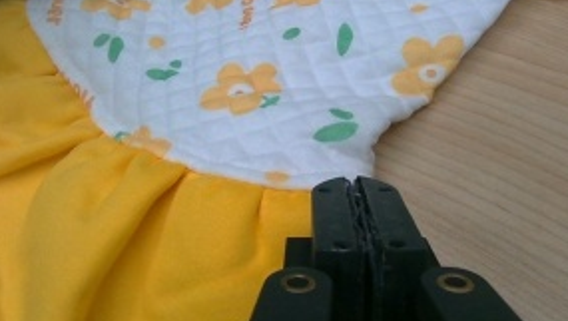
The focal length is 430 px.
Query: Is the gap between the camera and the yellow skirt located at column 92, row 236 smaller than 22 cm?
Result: Yes.
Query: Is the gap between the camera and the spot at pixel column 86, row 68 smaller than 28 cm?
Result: Yes.
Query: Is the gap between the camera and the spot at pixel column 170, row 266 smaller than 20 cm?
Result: Yes.
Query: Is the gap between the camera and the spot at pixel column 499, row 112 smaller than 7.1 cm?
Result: No.
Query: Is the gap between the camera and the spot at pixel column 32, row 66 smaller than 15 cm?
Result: No.
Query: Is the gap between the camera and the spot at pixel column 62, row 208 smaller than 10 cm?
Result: No.
